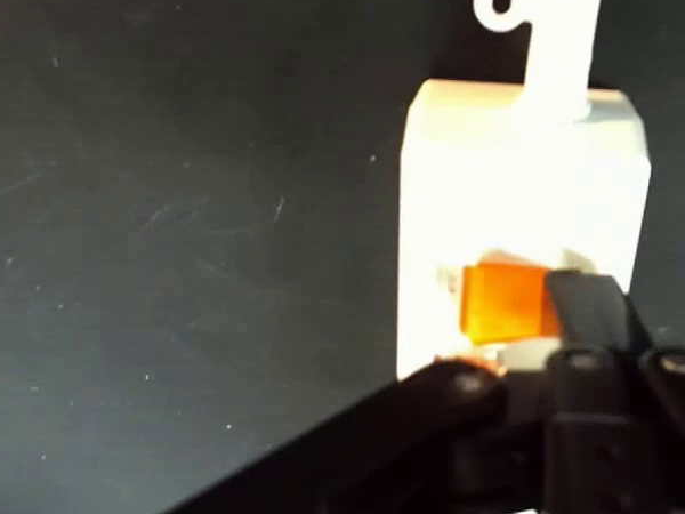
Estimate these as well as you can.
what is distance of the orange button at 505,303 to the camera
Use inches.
about 6.8 in
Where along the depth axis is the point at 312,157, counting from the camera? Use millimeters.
about 212 mm
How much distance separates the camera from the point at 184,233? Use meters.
about 0.232 m
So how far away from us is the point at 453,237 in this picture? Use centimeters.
about 17.7 cm
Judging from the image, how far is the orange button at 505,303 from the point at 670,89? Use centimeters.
about 6.6 cm
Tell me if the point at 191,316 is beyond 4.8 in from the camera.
yes
